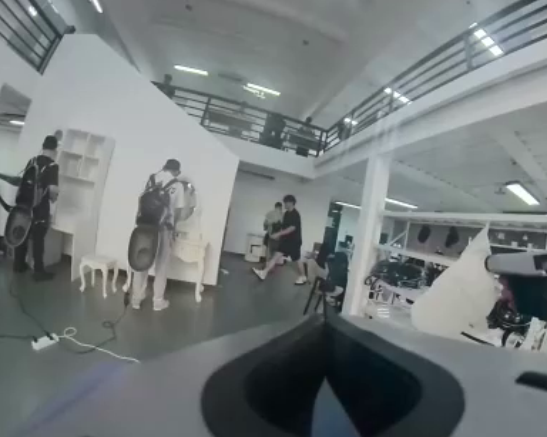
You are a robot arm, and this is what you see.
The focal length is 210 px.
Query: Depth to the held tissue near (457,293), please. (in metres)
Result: 0.230 m
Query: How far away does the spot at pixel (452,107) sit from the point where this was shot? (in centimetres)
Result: 141.1 cm
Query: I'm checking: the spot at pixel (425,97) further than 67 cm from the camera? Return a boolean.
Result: true
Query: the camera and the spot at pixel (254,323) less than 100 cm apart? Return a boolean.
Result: false
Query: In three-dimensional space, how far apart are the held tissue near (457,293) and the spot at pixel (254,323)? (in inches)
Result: 100.7 in
